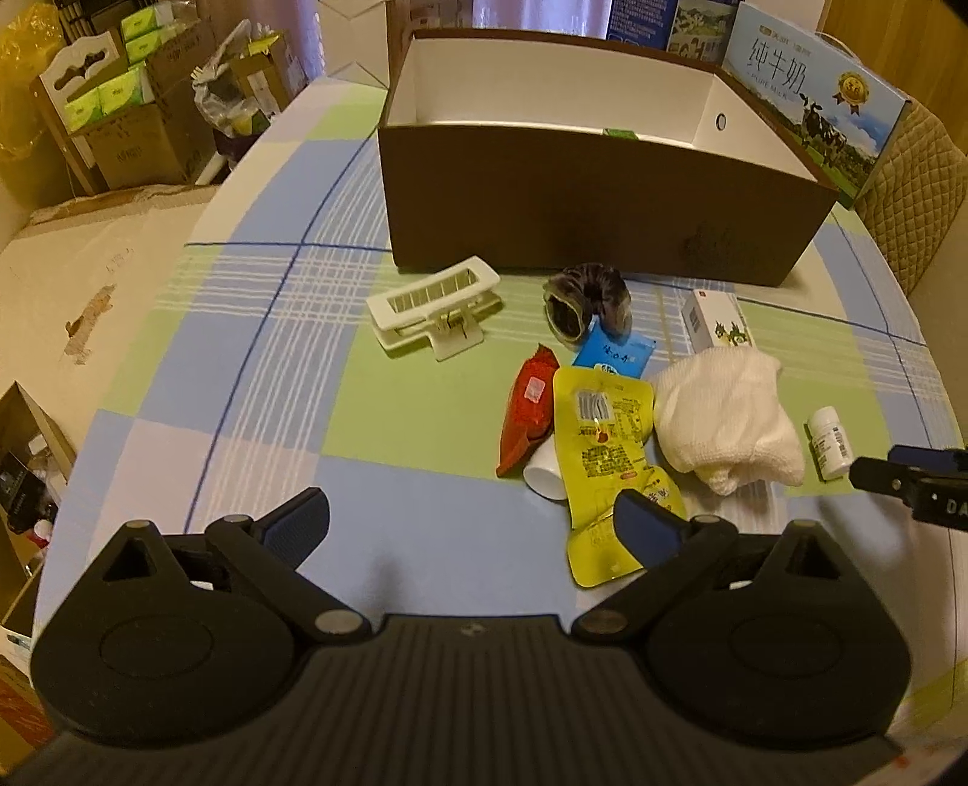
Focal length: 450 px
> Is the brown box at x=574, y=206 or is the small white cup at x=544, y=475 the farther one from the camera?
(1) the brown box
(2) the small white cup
1
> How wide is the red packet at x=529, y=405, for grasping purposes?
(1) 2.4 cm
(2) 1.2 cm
1
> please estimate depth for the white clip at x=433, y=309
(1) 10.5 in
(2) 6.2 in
1
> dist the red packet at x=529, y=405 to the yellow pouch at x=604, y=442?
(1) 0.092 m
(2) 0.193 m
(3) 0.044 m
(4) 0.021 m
3
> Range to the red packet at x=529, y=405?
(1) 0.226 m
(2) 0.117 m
1
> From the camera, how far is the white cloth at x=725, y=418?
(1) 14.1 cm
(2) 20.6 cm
2
